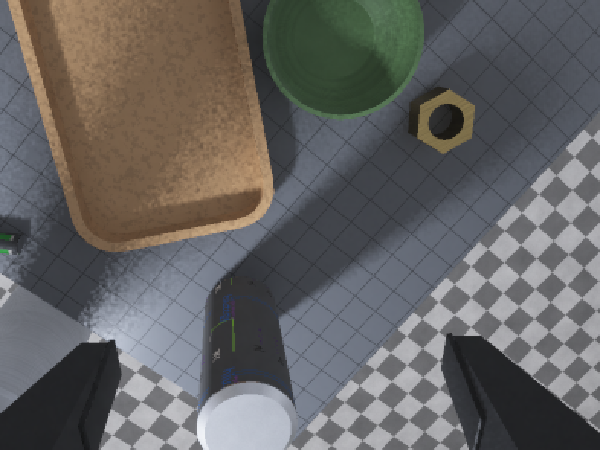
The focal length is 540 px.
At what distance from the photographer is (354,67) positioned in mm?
364

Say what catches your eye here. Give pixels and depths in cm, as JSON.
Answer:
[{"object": "tray", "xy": [141, 70], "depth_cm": 34.6}, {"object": "can", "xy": [245, 377], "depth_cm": 29.2}, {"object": "bowl", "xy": [342, 34], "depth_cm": 35.5}, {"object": "nut", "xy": [457, 122], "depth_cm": 38.1}]

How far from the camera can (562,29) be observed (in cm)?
37.8

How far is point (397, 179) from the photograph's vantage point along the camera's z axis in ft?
1.31

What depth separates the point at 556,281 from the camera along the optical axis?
1413 millimetres

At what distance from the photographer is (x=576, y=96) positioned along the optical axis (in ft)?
1.30

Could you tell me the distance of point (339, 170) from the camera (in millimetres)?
392

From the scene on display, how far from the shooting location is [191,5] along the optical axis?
33.6cm
